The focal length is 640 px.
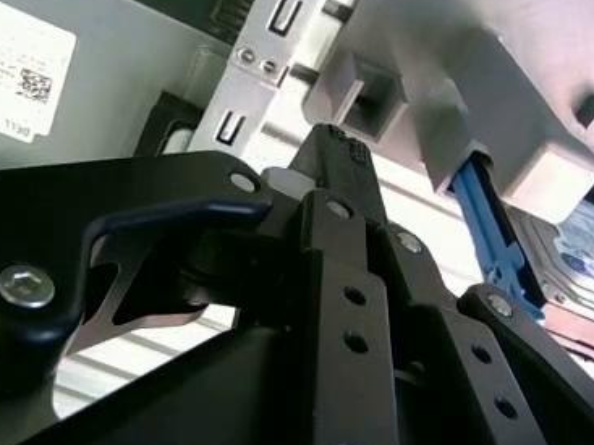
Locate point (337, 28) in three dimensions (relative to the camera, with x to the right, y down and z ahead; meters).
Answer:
(0.022, -0.106, 0.345)

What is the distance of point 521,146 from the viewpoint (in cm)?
23.4

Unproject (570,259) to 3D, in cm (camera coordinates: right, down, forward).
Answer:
(11.9, 1.6, 28.0)

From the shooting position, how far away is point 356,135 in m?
0.33

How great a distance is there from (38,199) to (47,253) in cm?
1.1

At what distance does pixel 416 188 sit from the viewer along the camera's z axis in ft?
1.31

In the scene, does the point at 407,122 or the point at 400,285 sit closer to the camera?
the point at 400,285

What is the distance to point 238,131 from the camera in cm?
19.1

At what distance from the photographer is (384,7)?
0.33 metres

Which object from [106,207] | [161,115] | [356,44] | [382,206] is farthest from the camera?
[356,44]

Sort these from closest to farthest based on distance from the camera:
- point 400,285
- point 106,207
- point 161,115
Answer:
point 106,207
point 400,285
point 161,115

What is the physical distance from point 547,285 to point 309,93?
173 millimetres

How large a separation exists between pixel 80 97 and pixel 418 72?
208 millimetres

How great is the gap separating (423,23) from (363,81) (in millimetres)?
53

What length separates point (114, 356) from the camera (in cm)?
48.2

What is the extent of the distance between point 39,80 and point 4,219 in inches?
5.20

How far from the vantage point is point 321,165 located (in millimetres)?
144

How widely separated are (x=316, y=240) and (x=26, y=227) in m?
0.05

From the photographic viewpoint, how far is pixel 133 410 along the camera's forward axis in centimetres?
7.0

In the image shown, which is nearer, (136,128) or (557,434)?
(557,434)

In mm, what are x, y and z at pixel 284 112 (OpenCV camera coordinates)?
(-8, -64, 373)

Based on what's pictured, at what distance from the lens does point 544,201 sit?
0.769 feet
